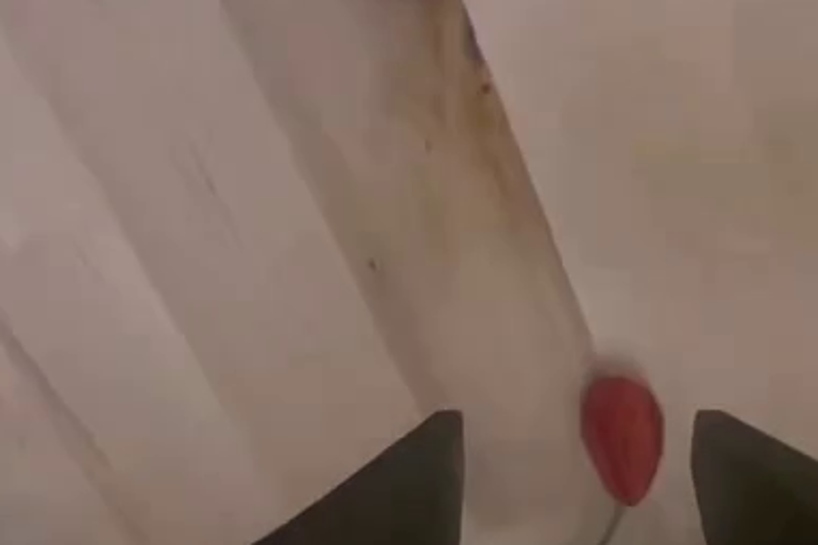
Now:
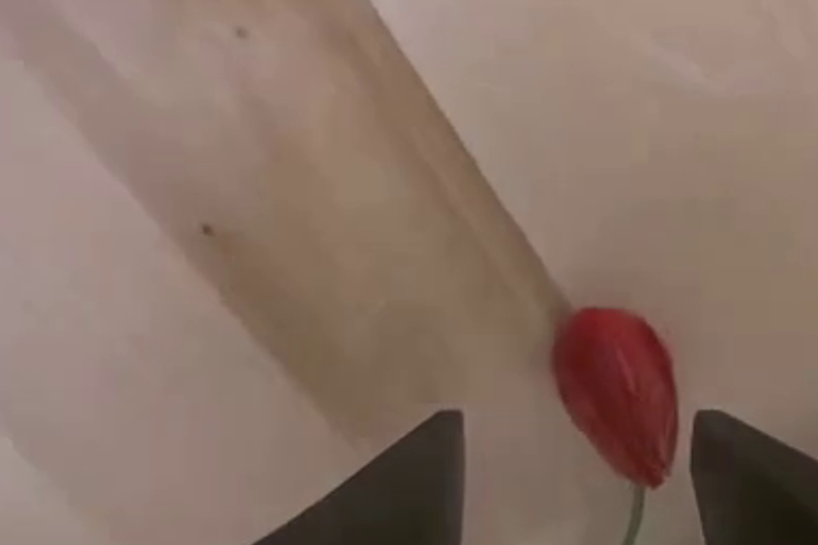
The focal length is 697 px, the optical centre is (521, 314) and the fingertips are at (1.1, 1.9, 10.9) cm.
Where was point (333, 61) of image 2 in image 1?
[482, 172]
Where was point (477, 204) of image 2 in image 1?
[557, 287]
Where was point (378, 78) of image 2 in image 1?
[508, 188]
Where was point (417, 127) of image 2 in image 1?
[528, 228]
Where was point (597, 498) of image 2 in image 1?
[591, 503]
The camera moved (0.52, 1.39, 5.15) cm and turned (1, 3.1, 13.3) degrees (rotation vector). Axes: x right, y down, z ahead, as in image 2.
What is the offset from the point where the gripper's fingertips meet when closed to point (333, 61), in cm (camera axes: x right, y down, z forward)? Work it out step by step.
Match in image 1: (482, 172)
Lens distortion: small
Without the rotation = (482, 172) rotated by (-1, -3.1, -13.3) degrees = (414, 201)
Disparity in y = 201 - 61 = 140 px
Pixels from centre = 201 - 314 = -113 px
Depth = (focal length * move down - pixels from centre * move ahead) / disparity = (697 * 1.39 - (-113) * 5.15) / 140 = (968.83 - (-581.95)) / 140 = 1550.78 / 140 = 11.1 cm
Right of the camera = (x - centre x) * depth / focal length = (333 - 521) * 11.1 / 697 = -3.0 cm
Down from the camera = (y - centre y) * depth / focal length = (61 - 314) * 11.1 / 697 = -4.0 cm
From the fingertips = (right, down, depth) - fingertips = (-3.0, -4.0, 11.1) - (1.1, 1.9, 10.9) = (-4.1, -5.9, 0.2) cm
Is that point where the fingertips would close? no
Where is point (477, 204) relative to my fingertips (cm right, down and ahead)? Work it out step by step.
Match in image 1: (557, 287)
Lens distortion: small
Without the rotation = (557, 287) rotated by (-1, -3.1, -13.3) degrees = (514, 296)
Disparity in y = 296 - 204 = 92 px
Pixels from centre = 296 - 314 = -18 px
Depth = (focal length * move down - pixels from centre * move ahead) / disparity = (697 * 1.39 - (-18) * 5.15) / 92 = (968.83 - (-92.7)) / 92 = 1061.53 / 92 = 11.5 cm
Right of the camera = (x - centre x) * depth / focal length = (477 - 521) * 11.5 / 697 = -0.7 cm
Down from the camera = (y - centre y) * depth / focal length = (204 - 314) * 11.5 / 697 = -1.8 cm
From the fingertips = (right, down, depth) - fingertips = (-0.7, -1.8, 11.5) - (1.1, 1.9, 10.9) = (-1.8, -3.7, 0.6) cm
Is that point where the fingertips would close? no
